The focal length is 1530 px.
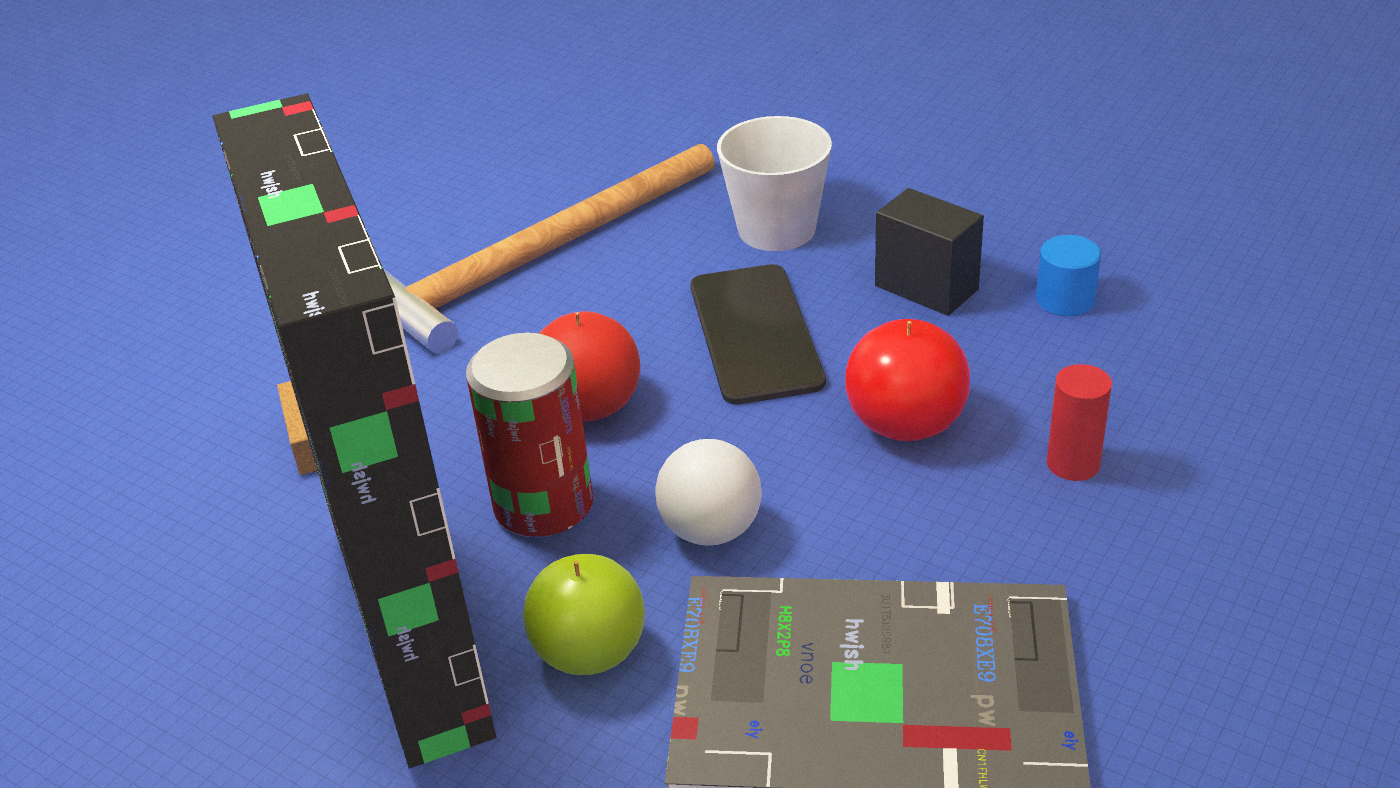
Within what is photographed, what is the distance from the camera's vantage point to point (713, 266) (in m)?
1.212

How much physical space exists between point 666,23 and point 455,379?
580 mm

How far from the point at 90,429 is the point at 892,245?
1.964ft

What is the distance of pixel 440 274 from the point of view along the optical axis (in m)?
1.181

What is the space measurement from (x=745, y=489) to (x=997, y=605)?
166 millimetres

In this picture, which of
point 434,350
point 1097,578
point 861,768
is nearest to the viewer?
point 861,768

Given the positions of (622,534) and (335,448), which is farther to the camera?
(622,534)

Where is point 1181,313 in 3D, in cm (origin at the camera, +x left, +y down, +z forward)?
(-35.5, -5.9, 112.9)

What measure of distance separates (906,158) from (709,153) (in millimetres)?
171

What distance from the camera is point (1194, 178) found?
126.8 centimetres

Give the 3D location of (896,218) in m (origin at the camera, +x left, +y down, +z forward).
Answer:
(-0.144, -0.129, 1.126)

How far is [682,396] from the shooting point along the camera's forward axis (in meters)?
1.090

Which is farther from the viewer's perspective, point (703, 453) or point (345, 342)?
point (703, 453)

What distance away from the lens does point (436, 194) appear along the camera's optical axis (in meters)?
1.321

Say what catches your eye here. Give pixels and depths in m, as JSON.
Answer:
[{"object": "phone", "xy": [756, 335], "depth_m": 1.126}, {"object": "box", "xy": [928, 250], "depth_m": 1.120}]

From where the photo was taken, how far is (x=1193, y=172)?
4.185ft

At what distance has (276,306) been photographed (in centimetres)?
66.7

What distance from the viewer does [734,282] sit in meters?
1.179
